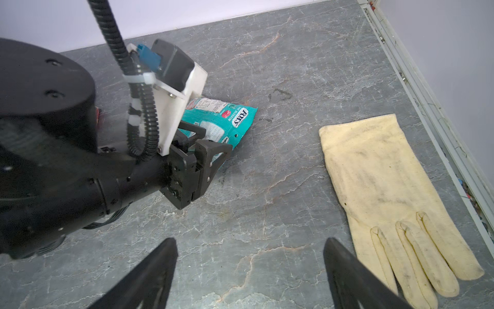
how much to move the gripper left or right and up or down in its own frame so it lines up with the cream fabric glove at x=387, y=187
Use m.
right 0.205 metres / down 0.075 metres

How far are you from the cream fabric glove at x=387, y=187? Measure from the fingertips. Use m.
0.259 metres

